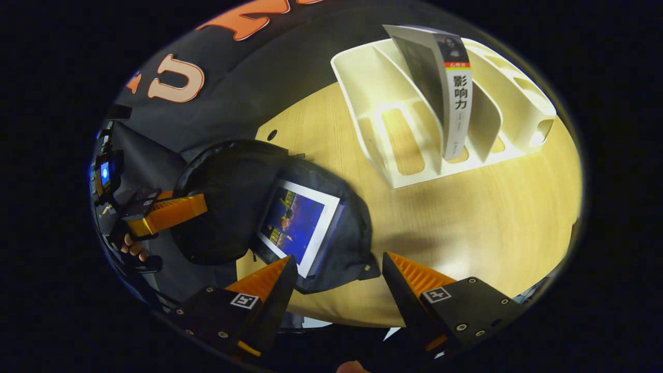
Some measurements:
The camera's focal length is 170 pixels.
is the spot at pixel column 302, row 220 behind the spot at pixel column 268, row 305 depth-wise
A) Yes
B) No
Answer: A) Yes
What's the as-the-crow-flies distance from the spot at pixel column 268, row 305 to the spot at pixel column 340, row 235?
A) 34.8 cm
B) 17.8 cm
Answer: B) 17.8 cm
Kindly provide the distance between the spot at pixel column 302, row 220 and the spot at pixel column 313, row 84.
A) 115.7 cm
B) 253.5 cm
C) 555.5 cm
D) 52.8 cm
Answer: D) 52.8 cm
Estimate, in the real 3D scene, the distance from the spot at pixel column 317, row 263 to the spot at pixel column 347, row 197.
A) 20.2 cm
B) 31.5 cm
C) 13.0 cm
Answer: C) 13.0 cm
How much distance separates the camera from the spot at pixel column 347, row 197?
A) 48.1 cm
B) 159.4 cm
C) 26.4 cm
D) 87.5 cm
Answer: C) 26.4 cm
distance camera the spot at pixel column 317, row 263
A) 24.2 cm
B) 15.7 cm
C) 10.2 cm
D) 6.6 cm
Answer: A) 24.2 cm
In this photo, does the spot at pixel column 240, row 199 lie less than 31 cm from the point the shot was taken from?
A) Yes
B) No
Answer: A) Yes
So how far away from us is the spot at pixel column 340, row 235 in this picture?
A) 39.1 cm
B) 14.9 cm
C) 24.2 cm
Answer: C) 24.2 cm
